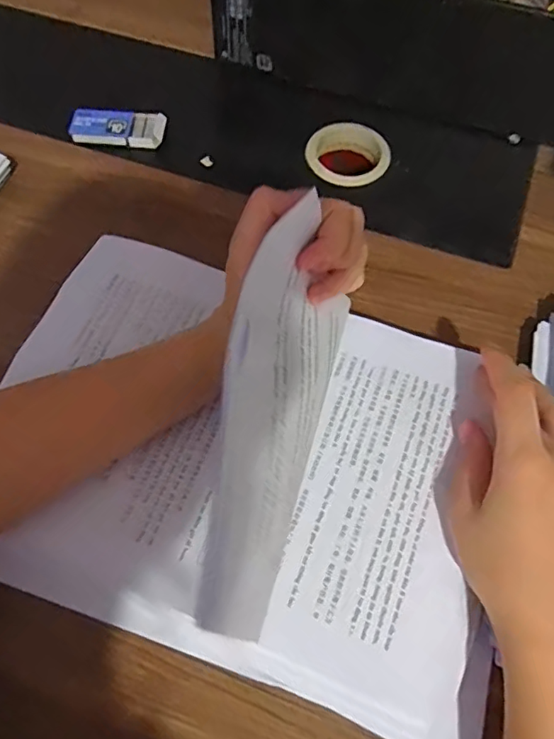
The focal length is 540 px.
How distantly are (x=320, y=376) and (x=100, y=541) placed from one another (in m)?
0.156

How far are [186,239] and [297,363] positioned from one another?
215 millimetres

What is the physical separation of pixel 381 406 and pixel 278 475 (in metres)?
0.122

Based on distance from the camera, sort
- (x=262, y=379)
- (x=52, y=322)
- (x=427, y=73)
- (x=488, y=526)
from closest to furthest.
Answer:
(x=262, y=379) < (x=488, y=526) < (x=52, y=322) < (x=427, y=73)

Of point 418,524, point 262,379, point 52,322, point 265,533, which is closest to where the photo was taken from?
point 265,533

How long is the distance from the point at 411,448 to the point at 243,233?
0.161m

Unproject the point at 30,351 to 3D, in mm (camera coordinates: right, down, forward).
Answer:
(-161, -11, 345)

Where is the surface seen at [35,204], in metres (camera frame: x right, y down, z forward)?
(-0.197, -0.134, 0.431)

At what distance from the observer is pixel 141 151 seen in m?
0.457

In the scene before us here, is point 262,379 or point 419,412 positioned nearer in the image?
point 262,379

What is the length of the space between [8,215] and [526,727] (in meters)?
0.465

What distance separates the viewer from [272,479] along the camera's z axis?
0.235m

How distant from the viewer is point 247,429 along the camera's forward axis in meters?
0.227

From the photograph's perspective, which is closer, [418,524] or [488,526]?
[488,526]

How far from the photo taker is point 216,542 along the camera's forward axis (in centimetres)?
19.7

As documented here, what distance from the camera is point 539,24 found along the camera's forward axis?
430 mm

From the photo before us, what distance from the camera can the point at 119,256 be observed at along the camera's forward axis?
0.375 metres

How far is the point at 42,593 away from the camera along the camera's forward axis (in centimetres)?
30.4

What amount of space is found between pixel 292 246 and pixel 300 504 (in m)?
0.145

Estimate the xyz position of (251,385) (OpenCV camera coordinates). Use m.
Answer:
(-0.012, 0.007, 0.237)

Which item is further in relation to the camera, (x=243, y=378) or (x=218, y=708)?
(x=218, y=708)

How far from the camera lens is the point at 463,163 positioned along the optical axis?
472 millimetres

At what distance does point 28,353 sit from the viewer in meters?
0.344
